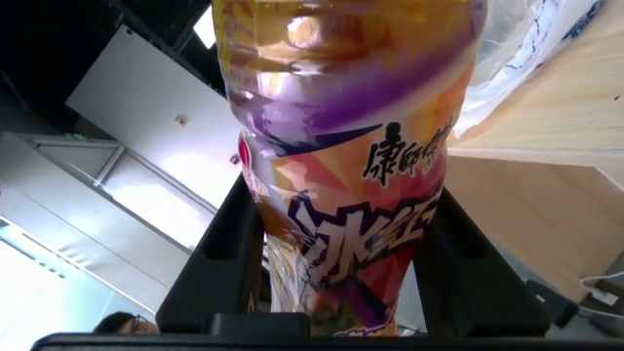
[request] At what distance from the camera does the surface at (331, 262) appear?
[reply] 8.6 centimetres
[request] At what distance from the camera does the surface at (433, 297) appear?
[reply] 8.7 centimetres
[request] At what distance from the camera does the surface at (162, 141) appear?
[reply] 346.7 centimetres
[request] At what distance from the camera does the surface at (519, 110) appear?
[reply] 37.3 centimetres
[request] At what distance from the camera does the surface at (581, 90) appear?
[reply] 30.3 centimetres
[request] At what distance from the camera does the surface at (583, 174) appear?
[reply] 101.9 centimetres
